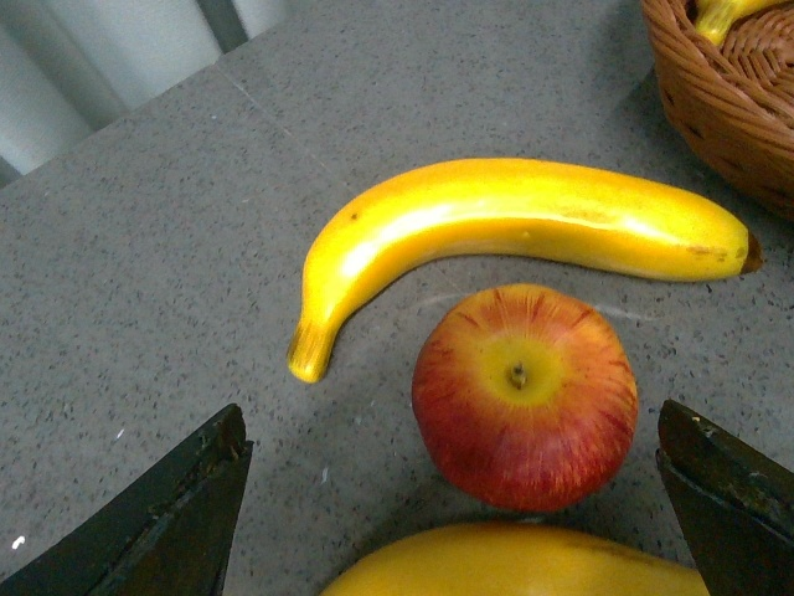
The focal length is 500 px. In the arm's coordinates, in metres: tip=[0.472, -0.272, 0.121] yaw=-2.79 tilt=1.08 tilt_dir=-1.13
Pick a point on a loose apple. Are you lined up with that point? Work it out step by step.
Loose apple: pixel (524, 397)
Where the gripper would land, going straight down: (449, 460)
Error right in the picture ≈ 0.022 m
Error up in the picture ≈ 0.016 m
Picture right, in the arm's axes = (cos(yaw), sin(yaw)) = (cos(-2.79), sin(-2.79)) = (-0.939, -0.344)
Picture up, in the arm's axes = (-sin(yaw), cos(yaw)) = (0.344, -0.939)
Move = error right · picture right + error up · picture up = 0.022 · (-0.939, -0.344) + 0.016 · (0.344, -0.939) = (-0.015, -0.023) m
Target = tip + move = (0.472, -0.272) + (-0.015, -0.023) = (0.457, -0.295) m
Distance to move = √((-0.015)² + (-0.023)²) = 0.027 m
Lined up (within 0.02 m)? 0.027 ≥ 0.02, so no
